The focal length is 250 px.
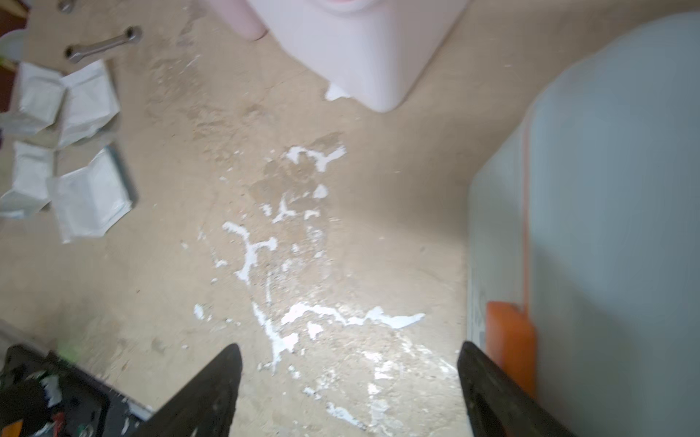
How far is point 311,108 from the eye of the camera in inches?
10.23

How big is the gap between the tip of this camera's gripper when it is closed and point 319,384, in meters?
0.179

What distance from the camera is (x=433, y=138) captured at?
22.6 cm

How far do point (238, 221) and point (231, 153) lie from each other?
0.075 m

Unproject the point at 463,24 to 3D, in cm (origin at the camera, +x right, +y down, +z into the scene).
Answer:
(10.7, -16.5, 22.5)

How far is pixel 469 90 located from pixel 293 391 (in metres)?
0.317

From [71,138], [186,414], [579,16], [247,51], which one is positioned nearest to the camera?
[186,414]

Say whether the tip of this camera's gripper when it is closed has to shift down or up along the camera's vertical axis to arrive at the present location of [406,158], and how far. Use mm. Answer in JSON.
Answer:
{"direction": "up", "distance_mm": 103}

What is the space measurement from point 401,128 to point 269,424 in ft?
1.009

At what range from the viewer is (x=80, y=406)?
1.020ft

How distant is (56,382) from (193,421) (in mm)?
450

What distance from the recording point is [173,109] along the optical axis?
309mm

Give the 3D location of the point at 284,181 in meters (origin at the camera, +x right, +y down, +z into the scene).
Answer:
(-0.067, -0.036, 0.263)

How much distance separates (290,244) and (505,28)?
0.272 metres

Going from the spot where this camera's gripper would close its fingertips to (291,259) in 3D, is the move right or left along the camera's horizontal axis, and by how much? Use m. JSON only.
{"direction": "left", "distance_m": 0.059}

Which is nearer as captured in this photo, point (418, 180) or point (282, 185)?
point (418, 180)

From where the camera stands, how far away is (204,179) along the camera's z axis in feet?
0.952

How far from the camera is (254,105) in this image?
27.8 centimetres

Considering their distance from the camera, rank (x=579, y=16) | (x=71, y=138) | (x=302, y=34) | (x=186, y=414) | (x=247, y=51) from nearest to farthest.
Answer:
(x=186, y=414)
(x=302, y=34)
(x=579, y=16)
(x=247, y=51)
(x=71, y=138)

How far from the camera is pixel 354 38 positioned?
13.9 centimetres

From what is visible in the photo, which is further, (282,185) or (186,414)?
(282,185)

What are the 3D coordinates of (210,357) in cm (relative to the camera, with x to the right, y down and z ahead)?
(-15.3, 14.6, 27.4)

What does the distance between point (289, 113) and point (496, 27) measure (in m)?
0.207

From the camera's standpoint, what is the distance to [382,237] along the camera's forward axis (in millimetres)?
232

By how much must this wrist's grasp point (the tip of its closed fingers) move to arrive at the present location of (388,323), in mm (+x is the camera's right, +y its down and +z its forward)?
(37, 41, 132)

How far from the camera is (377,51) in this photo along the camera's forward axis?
0.504ft

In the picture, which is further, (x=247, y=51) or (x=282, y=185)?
(x=247, y=51)
